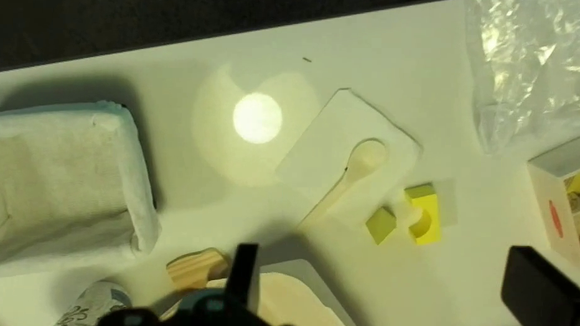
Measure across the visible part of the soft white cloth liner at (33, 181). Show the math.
True span ≈ 14.6 cm
Opposite edges: (21, 110), (48, 270)
Span in pixels = √((48 − 21)² + (270 − 110)²) = 162 px
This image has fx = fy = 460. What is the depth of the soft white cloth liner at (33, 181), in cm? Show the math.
Distance from the camera = focal length × true span / span in pixels = 460 × 14.6 / 162 = 41.5 cm
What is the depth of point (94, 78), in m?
0.448
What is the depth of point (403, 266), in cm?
56.6
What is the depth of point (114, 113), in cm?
38.7
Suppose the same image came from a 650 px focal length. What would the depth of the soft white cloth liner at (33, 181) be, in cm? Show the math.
Distance from the camera = focal length × true span / span in pixels = 650 × 14.6 / 162 = 58.6 cm
